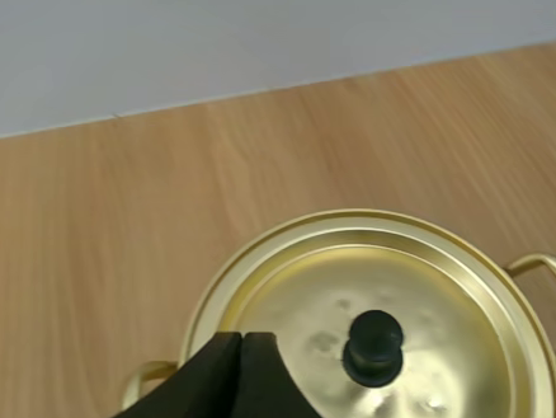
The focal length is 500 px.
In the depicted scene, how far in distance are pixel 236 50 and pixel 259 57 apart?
0.022 meters

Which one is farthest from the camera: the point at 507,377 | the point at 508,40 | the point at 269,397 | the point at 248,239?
the point at 508,40

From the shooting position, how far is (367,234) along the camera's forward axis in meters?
0.265

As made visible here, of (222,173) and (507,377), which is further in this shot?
(222,173)

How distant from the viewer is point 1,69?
37.6cm

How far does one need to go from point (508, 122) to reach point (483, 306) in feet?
0.782

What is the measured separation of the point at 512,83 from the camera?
453 mm

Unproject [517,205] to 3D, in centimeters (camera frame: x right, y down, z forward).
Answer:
(18.1, -0.3, 36.5)

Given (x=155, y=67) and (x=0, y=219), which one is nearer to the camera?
(x=0, y=219)

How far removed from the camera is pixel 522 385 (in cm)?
21.2

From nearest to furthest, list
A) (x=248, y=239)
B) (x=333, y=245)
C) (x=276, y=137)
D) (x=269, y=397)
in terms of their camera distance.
(x=269, y=397), (x=333, y=245), (x=248, y=239), (x=276, y=137)

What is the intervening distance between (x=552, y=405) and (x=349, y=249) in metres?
0.119

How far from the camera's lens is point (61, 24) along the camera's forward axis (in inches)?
14.22

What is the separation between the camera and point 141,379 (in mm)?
210

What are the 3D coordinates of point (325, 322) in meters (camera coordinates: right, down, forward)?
(0.023, 0.054, 0.233)

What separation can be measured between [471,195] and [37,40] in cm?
34.0

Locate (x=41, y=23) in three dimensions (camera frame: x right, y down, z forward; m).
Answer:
(-0.166, -0.130, 0.357)

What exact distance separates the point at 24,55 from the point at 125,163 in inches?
4.08

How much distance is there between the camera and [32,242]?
357 mm

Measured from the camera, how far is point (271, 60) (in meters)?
0.430

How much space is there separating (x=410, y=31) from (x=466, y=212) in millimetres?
181

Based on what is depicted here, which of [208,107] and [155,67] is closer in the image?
[155,67]

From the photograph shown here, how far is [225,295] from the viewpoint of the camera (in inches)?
9.55
